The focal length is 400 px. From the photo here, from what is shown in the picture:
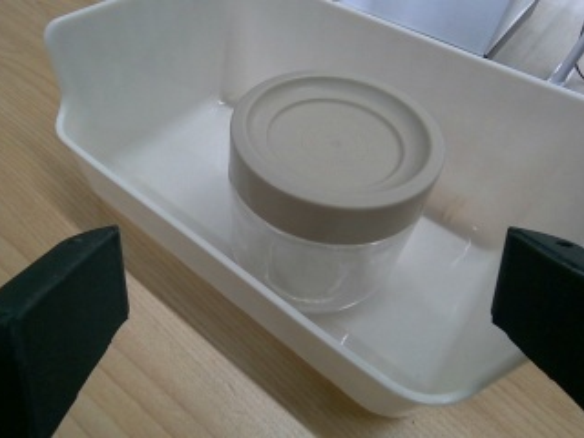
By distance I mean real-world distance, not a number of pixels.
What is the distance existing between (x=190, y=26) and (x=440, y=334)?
22.7 centimetres

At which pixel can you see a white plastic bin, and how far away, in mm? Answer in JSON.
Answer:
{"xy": [163, 55], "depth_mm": 237}

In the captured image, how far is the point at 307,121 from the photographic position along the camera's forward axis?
0.511ft

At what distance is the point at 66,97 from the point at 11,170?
82mm

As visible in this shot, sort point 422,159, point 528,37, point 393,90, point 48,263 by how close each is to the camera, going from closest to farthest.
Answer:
point 48,263 < point 422,159 < point 393,90 < point 528,37

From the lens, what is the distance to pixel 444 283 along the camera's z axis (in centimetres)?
21.4

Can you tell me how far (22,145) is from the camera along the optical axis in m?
0.255

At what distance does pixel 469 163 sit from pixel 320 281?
111 mm

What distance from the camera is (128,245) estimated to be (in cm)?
21.3

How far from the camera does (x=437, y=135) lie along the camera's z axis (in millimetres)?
146

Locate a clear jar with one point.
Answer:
(334, 192)

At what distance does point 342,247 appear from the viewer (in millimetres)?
135

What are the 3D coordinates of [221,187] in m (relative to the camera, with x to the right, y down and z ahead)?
(-0.043, -0.020, 0.243)

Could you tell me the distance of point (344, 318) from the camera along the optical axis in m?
0.197

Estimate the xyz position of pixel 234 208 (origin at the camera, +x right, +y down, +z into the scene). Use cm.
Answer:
(-2.3, -0.4, 15.9)

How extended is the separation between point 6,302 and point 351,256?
10.9 cm

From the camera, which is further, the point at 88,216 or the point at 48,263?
the point at 88,216

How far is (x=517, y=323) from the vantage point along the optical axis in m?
0.089

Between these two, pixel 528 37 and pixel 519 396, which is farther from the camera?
pixel 528 37
